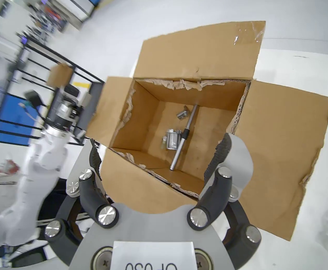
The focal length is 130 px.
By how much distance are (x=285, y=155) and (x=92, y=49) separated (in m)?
3.45

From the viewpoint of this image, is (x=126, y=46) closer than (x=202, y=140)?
No

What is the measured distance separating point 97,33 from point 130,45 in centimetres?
156.5

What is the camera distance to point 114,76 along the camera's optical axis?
0.41 m

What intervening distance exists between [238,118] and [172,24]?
180.3cm

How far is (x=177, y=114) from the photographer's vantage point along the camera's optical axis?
438 millimetres

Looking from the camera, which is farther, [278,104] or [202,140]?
[202,140]

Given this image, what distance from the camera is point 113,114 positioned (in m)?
0.38

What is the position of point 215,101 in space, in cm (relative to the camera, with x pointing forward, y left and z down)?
(33.5, -13.6, -9.1)

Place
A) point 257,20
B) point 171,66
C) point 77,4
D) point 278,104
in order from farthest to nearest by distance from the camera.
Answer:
point 77,4, point 257,20, point 171,66, point 278,104

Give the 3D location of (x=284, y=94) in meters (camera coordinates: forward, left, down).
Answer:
(0.195, -0.199, -0.066)

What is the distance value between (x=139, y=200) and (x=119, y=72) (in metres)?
1.97

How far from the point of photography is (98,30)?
101.61 inches

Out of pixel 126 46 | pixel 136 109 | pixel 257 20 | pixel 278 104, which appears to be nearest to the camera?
pixel 278 104

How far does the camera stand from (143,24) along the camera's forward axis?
1.74 m

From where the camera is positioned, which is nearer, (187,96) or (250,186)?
(250,186)

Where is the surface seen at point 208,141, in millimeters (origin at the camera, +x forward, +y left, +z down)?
(379, -131, 21)

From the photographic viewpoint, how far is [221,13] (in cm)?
113.5

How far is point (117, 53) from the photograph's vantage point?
1947 millimetres

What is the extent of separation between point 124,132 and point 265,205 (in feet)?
1.24

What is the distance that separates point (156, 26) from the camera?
5.216 feet

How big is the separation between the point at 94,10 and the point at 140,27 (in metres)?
2.77

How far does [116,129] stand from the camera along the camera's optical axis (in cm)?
37.0
